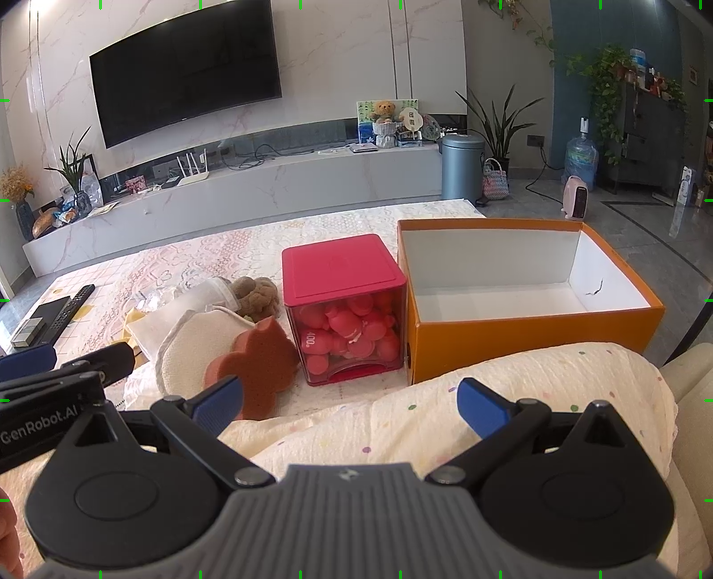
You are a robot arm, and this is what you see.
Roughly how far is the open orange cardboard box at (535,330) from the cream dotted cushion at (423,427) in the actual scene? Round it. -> 0.15 m
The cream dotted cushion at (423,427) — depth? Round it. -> 0.17 m
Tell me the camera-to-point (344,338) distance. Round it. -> 0.34 m
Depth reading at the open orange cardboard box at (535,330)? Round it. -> 0.26 m
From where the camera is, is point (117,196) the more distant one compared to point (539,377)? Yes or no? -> yes
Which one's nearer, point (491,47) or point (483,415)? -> point (483,415)
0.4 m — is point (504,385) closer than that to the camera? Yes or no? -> yes
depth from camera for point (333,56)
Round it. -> 1.57 m
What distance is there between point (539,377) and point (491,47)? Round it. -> 2.37 m
